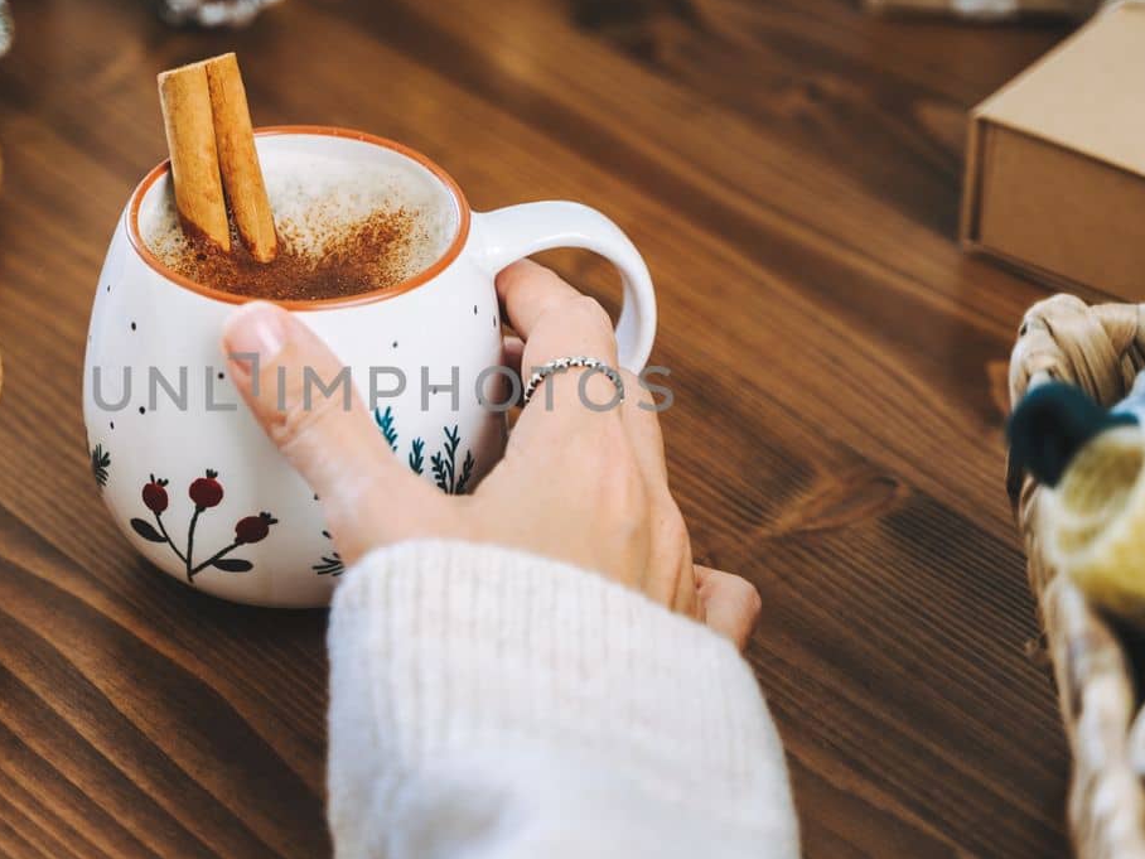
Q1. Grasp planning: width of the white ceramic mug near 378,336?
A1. 13.4 cm

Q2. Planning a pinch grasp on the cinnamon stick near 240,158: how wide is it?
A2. 1.0 cm

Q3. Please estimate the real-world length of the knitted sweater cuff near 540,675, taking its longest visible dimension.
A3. 9.7 cm

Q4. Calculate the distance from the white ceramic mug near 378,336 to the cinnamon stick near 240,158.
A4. 6.4 cm

